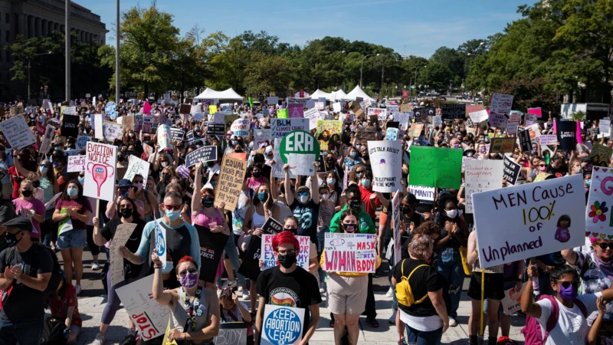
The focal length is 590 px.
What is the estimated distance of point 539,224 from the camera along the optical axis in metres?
5.33

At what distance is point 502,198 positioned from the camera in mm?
5188

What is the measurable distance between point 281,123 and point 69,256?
19.3 ft

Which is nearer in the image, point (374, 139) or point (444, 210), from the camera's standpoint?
point (444, 210)

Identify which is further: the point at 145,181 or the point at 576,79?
the point at 576,79

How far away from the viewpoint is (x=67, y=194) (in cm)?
788

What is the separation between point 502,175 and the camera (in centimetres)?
863

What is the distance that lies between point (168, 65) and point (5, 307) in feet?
140

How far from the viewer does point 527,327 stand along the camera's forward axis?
5008mm

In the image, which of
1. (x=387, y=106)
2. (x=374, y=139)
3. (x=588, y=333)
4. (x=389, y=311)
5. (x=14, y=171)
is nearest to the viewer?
(x=588, y=333)

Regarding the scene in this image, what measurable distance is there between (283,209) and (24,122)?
7.11m

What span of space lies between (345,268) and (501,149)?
908cm

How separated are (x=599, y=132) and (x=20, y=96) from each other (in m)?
76.3

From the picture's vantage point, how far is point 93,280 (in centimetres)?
880

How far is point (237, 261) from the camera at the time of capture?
7.70m

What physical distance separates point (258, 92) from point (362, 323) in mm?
55261

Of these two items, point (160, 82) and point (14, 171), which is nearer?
point (14, 171)

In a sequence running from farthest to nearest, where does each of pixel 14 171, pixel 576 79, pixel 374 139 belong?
pixel 576 79 > pixel 374 139 > pixel 14 171

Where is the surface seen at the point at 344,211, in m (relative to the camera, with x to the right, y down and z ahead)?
(0.42, 0.44, 6.61)

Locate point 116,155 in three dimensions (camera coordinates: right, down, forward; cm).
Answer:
(-232, -21, 721)

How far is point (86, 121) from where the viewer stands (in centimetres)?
2388

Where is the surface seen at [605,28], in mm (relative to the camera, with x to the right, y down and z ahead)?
(19798, -9506, 39094)

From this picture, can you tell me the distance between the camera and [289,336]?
5047 mm
